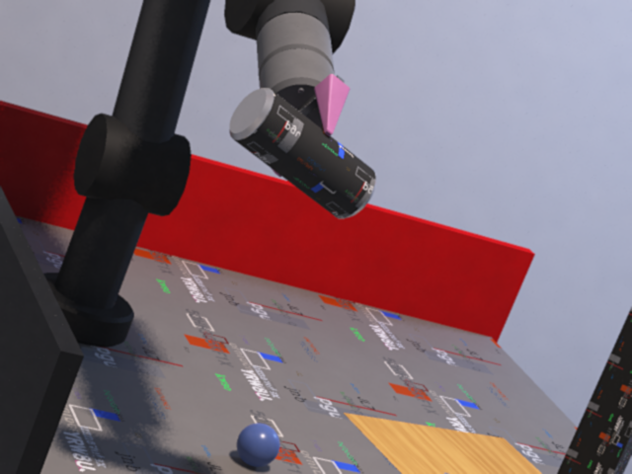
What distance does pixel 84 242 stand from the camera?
203.6 centimetres

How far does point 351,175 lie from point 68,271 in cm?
50.1

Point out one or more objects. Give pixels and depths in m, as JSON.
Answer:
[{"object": "ball", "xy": [258, 444], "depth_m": 1.875}]

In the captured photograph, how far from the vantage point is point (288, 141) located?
1.619m

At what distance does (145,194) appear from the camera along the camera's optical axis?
6.609 feet

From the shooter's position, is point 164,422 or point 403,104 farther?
point 403,104

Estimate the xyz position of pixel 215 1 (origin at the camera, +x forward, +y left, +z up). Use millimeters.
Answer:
(4468, 233, 547)

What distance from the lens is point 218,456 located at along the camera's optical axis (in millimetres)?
1889

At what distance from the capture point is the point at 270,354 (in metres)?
2.239

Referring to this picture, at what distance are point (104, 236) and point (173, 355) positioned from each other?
16.9 cm

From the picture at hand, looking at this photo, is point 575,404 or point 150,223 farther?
point 575,404

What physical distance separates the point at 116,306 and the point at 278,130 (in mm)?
532

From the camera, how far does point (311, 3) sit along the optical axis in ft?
5.878

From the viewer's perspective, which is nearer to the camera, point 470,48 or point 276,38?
point 276,38

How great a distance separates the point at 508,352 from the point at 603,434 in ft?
9.020

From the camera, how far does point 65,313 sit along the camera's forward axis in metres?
2.026

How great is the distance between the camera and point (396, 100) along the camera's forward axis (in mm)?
4532

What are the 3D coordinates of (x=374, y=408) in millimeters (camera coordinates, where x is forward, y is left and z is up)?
(2197, -67, -196)
